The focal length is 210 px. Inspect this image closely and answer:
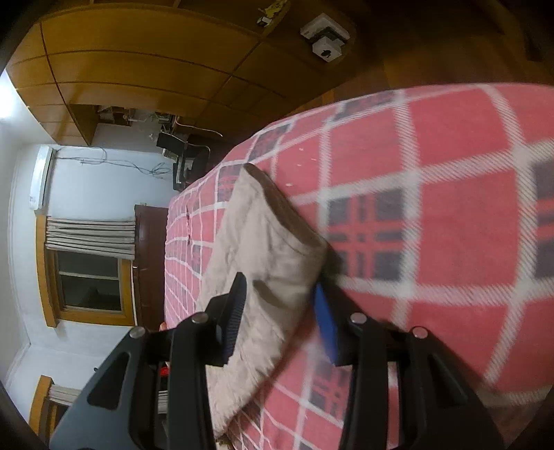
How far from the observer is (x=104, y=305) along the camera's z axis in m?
2.161

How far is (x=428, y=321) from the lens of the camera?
0.067 m

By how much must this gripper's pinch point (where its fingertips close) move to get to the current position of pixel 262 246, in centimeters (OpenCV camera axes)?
(-1.1, -2.6, 0.1)

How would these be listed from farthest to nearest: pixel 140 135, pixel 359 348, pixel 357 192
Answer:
pixel 140 135
pixel 357 192
pixel 359 348

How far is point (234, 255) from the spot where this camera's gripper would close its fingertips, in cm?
5.4

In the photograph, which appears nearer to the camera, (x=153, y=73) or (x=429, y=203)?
(x=429, y=203)

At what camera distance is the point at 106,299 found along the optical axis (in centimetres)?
219.2

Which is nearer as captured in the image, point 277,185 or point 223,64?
point 277,185

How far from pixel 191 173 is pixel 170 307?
1.607m

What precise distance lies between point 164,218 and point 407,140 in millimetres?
2854

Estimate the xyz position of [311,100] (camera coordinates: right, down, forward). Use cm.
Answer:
(22.6, -89.5, 126.3)

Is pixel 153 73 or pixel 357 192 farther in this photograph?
pixel 153 73

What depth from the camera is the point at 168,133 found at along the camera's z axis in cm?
168.7

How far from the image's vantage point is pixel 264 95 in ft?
4.177

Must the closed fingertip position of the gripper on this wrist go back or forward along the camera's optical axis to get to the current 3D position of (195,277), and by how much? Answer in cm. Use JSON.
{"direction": "forward", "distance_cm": 17.7}

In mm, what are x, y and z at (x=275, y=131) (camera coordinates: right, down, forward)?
(-3, -83, 166)

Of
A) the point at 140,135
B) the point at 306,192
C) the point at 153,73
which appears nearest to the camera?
the point at 306,192

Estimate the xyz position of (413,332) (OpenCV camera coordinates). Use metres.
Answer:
(0.054, 0.041, 0.065)

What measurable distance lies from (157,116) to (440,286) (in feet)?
10.417

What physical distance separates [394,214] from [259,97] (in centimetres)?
154.7

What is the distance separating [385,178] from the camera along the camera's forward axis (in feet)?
0.286

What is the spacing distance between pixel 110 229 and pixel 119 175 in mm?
728

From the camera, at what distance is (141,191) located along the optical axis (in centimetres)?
236.4

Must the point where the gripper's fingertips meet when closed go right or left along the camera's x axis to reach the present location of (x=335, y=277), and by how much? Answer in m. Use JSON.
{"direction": "right", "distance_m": 0.029}

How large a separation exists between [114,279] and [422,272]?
330.0 centimetres

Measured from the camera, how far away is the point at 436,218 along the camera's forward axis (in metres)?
0.069

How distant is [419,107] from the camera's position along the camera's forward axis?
0.236 feet
